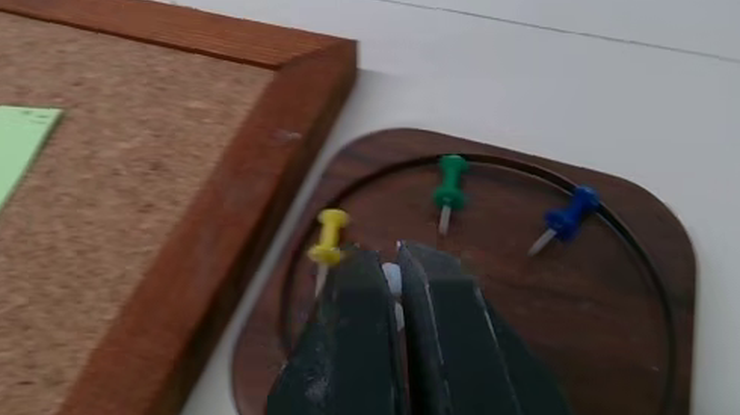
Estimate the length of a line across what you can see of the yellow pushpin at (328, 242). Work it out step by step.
Actual size ≈ 2.1 cm
Edges: (315, 289), (338, 209)
Apparent size = √((338 - 315)² + (289 - 209)²) = 83 px
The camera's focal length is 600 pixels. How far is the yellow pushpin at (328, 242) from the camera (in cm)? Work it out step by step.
Depth = focal length · actual size / apparent size = 600 · 2.1 / 83 = 15.2 cm
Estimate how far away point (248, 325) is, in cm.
13.1
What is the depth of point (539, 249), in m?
0.138
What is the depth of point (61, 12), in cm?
20.2
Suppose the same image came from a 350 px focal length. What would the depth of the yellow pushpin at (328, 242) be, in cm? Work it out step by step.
Depth = focal length · actual size / apparent size = 350 · 2.1 / 83 = 8.9 cm
